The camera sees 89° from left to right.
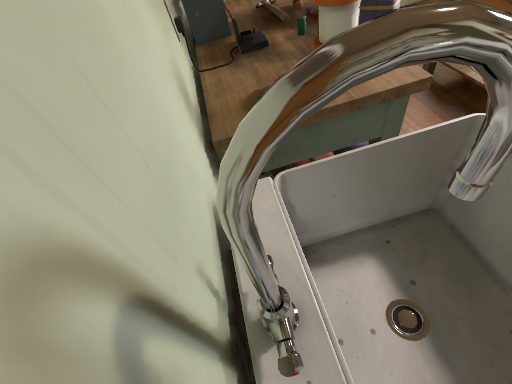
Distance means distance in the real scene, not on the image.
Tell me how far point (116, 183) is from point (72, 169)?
4.3cm

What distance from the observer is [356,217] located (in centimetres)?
72.9

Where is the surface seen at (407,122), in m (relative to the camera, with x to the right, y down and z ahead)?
(1.060, -0.486, 1.818)

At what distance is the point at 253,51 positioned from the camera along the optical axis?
3.219 feet

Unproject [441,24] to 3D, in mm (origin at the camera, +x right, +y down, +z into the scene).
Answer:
(73, -66, 103)

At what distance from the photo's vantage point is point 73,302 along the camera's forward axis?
4.71 inches

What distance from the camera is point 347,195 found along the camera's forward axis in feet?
2.14

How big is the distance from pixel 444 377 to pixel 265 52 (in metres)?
1.05

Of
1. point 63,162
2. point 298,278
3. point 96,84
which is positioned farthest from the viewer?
point 298,278

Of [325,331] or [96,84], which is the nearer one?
[96,84]

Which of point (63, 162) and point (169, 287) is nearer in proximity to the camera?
point (63, 162)

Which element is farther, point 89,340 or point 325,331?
point 325,331

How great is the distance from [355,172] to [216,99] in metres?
0.47

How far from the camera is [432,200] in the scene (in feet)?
2.46

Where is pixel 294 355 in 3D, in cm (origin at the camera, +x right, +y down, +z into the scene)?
(4.3, 18.2, 28.9)

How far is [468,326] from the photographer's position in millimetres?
578

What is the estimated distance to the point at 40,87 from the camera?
14.1 centimetres

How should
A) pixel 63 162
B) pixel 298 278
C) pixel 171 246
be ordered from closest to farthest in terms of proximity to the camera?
pixel 63 162 < pixel 171 246 < pixel 298 278

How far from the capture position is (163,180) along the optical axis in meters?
0.29

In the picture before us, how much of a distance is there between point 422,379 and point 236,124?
713mm

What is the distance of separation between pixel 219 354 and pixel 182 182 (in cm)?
22.2

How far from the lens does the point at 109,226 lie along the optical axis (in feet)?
0.54

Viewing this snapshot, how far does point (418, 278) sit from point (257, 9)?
4.444 feet
